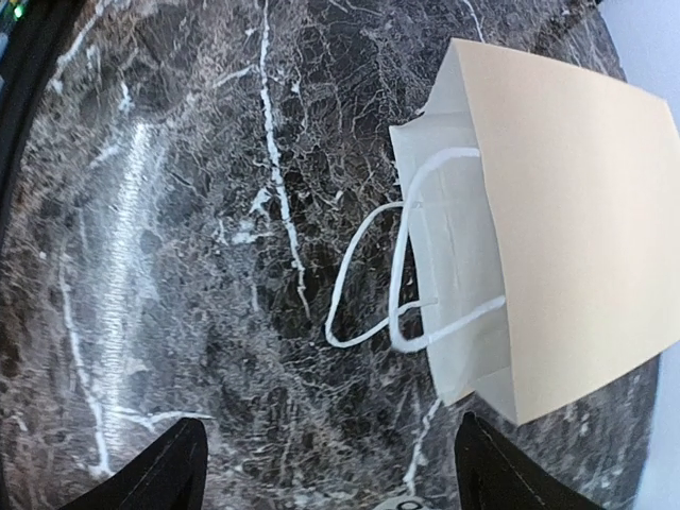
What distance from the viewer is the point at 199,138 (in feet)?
0.80

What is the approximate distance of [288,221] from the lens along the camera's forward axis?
0.819 feet

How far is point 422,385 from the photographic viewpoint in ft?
0.83

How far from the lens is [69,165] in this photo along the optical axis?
22.0cm

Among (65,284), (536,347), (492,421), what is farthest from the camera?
(492,421)

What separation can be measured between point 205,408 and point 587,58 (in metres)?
0.59

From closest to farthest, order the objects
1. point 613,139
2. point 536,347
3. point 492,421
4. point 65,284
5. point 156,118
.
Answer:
point 536,347 < point 613,139 < point 65,284 < point 156,118 < point 492,421

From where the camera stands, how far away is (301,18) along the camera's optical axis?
277mm

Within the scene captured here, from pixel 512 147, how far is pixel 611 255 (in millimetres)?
89

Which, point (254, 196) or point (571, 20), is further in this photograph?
point (571, 20)

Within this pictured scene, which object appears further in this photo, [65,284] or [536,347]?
[65,284]

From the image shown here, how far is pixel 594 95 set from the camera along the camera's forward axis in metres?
0.18

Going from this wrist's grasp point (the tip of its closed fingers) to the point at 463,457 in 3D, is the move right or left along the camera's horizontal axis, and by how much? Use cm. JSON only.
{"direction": "right", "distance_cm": 3.8}

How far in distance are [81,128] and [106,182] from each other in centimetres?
5.6

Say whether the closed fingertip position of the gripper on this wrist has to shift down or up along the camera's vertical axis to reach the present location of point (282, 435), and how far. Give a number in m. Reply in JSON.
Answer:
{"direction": "down", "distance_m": 0.071}

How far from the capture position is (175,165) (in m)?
0.24

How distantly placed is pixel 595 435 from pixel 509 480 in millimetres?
362

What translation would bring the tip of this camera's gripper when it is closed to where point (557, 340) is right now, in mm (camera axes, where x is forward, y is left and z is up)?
(58, -111, 11)

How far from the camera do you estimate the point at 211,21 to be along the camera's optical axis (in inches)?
10.20

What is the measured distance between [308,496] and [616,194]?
290 mm

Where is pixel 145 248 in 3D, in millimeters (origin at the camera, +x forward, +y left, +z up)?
(227, 126, 5)

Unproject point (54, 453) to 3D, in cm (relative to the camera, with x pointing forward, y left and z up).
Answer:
(18.9, 20.5, -14.7)

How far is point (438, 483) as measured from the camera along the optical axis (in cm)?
24.5

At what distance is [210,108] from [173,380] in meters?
0.20

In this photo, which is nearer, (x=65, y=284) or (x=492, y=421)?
(x=65, y=284)

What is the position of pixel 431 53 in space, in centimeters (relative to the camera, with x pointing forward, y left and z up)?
(29.9, -9.6, 19.1)

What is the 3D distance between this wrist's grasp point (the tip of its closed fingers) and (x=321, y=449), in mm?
163
